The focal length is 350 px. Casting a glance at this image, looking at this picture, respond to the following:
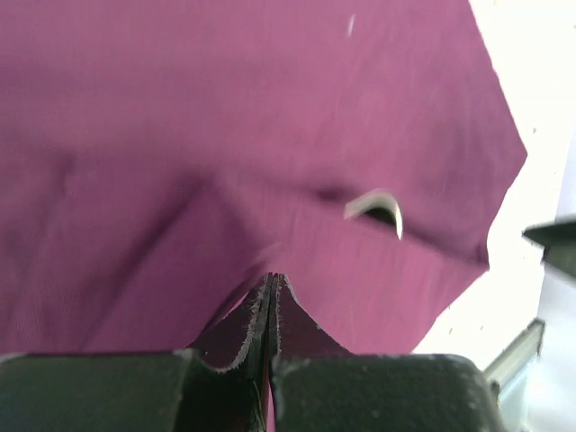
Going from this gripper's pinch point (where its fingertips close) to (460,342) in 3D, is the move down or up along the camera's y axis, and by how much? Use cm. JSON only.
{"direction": "down", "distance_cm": 14.2}

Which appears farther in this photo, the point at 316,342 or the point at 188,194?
the point at 188,194

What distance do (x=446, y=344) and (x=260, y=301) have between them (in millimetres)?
414

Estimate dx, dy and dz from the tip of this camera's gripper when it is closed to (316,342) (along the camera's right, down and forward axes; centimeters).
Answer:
(1.3, 0.3, -7.0)

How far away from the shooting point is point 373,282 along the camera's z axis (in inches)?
9.13

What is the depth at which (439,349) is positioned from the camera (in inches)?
17.03

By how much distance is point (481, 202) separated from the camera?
16.02 inches

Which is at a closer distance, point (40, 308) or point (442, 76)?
point (40, 308)

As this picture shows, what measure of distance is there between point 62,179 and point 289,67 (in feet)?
0.444

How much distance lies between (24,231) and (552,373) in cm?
90.0

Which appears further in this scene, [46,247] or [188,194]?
[188,194]

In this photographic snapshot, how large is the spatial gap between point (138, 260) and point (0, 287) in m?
0.056

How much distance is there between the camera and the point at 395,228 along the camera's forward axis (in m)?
0.237

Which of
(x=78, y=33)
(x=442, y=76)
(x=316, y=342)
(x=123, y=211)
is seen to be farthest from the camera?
(x=442, y=76)

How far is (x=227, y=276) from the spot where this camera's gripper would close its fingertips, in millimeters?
43

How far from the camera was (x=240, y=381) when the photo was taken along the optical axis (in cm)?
4.9

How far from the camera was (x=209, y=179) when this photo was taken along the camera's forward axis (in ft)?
0.630

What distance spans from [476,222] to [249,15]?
34.6cm

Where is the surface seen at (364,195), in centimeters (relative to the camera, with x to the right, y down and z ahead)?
(5.5, -1.8, 27.8)

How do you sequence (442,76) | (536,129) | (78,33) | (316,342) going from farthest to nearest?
(536,129)
(442,76)
(78,33)
(316,342)

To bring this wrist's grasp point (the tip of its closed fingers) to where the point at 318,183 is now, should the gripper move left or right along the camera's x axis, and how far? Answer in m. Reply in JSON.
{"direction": "right", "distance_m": 0.025}

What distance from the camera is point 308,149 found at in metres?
0.232

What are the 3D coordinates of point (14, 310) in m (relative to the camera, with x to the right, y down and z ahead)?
(-0.123, 0.040, 0.153)

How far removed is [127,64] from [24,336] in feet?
0.432

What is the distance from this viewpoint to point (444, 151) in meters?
0.335

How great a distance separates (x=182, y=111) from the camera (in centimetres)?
17.7

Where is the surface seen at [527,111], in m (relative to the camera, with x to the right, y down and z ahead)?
(0.292, -0.135, 0.433)
